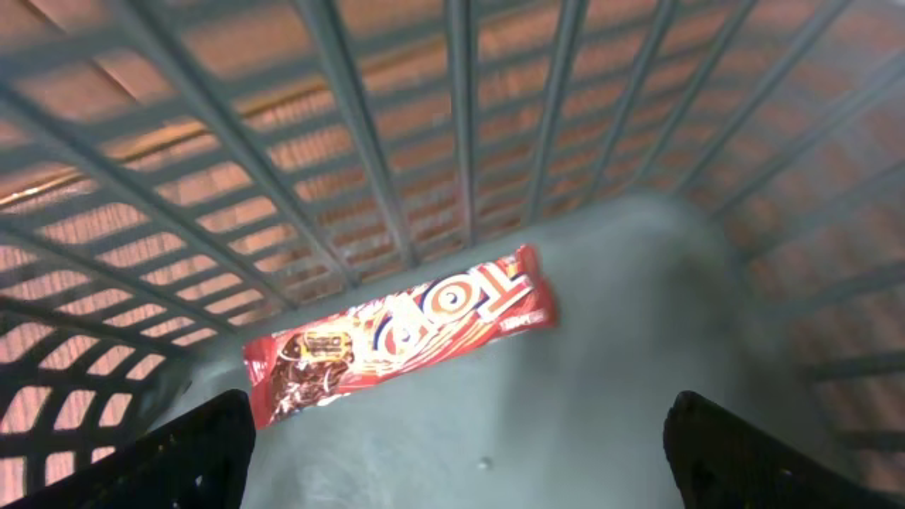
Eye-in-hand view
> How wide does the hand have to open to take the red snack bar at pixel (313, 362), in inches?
Maybe 1.6 in.
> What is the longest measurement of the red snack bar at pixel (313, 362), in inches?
Estimated 6.8 in.
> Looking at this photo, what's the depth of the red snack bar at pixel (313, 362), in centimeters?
Roughly 24.6 cm from the viewpoint.
